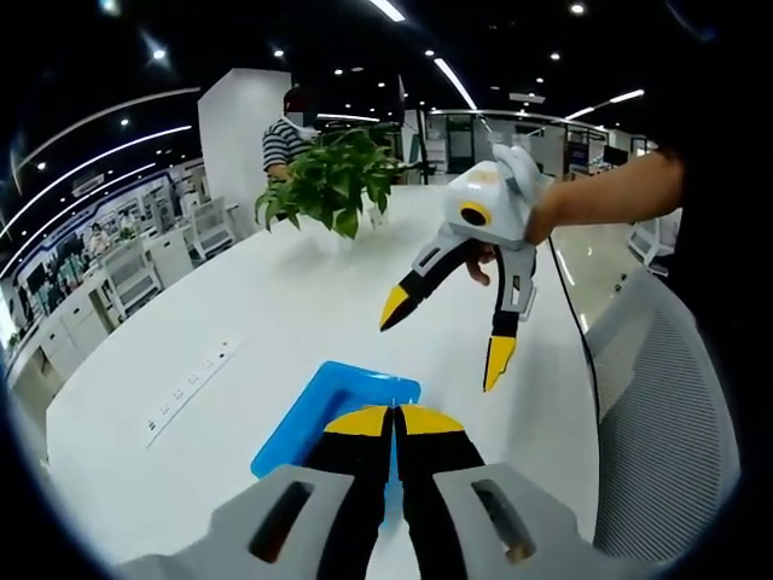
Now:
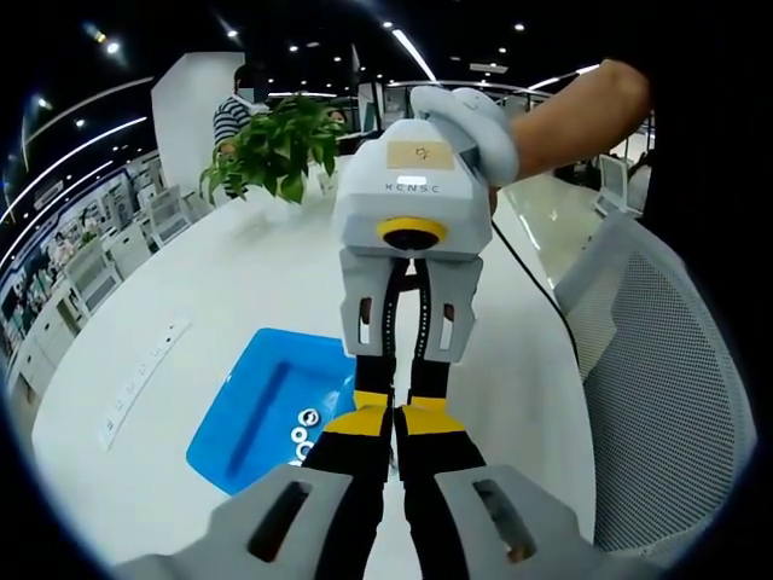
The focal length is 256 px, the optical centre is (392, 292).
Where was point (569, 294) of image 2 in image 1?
[597, 342]
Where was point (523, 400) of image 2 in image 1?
[547, 436]
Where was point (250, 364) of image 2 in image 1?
[316, 391]
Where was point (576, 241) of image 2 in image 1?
[609, 278]
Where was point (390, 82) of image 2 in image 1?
[432, 110]
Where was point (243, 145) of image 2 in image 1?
[301, 177]
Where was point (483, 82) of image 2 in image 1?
[522, 112]
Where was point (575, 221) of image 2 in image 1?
[609, 258]
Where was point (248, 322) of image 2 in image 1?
[304, 349]
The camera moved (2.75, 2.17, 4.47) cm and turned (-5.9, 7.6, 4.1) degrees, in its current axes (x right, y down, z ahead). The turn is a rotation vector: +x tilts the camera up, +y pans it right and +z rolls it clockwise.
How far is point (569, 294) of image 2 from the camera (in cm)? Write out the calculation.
Match in image 1: (597, 342)
Lens distortion: too large to triangulate
Depth by eye ≈ 31.7 cm
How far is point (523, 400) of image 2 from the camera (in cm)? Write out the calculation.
Match in image 1: (547, 436)
Lens distortion: too large to triangulate
Depth by eye ≈ 21.4 cm
